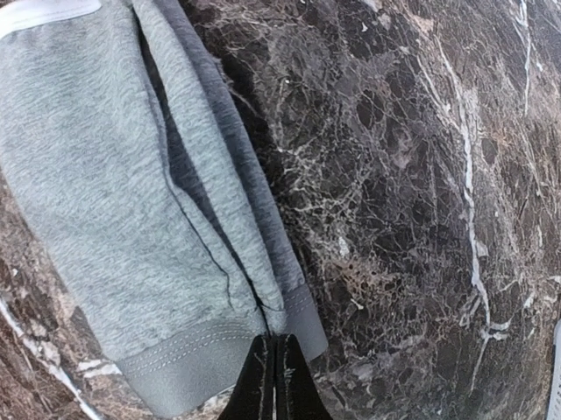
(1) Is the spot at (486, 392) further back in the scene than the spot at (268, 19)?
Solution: yes
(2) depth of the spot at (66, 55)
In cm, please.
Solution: 9.1 cm
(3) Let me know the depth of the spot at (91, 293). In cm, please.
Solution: 9.8 cm
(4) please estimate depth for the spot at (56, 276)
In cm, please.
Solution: 11.6 cm
